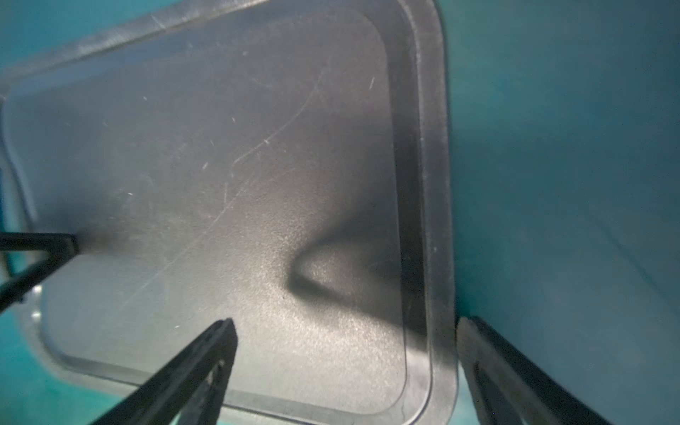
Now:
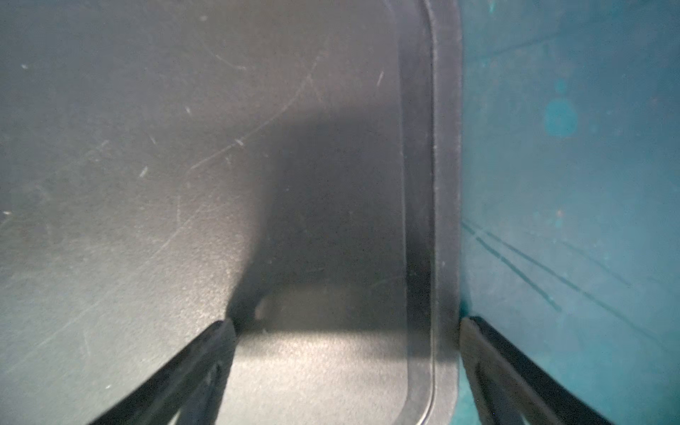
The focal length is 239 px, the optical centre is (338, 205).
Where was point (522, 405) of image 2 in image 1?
on the gripper
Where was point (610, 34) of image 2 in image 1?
out of view
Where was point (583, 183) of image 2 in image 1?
out of view
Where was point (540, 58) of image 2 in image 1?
out of view
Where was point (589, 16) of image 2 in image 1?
out of view
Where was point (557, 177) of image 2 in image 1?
out of view
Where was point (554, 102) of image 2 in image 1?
out of view
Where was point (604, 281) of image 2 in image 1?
out of view
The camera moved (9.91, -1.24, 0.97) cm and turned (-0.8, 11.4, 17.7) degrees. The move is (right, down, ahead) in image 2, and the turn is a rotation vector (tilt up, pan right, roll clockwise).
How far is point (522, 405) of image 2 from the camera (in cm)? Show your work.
Same point in image 1: it moves with the camera, so can't triangulate
Depth: about 6.0 cm
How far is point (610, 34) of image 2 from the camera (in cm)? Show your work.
Same point in image 1: out of view, so can't triangulate
Depth: about 7.9 cm
